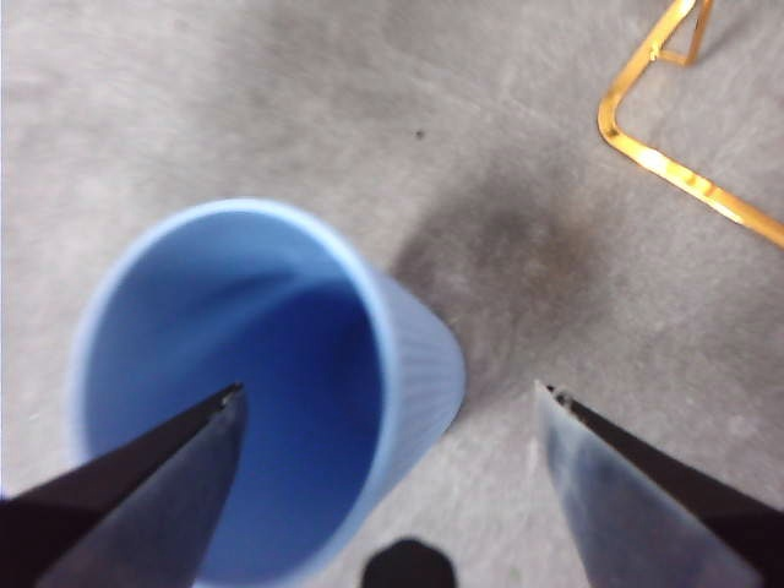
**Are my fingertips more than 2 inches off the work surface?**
yes

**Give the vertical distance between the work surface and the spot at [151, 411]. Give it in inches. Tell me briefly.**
Its height is 3.4 inches.

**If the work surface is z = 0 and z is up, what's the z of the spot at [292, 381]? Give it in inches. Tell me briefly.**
It's 1.3 inches up.

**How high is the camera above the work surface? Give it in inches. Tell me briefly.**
It's 8.1 inches up.

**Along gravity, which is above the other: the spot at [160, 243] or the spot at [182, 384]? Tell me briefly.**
It's the spot at [160, 243].

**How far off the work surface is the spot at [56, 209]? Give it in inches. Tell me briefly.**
It's 0.0 inches up.

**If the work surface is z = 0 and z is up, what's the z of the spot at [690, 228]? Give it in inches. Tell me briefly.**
Its height is 0.0 inches.

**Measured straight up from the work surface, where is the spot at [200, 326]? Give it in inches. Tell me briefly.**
It's 3.0 inches up.

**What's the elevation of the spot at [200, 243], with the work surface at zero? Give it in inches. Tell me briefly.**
Its height is 3.8 inches.

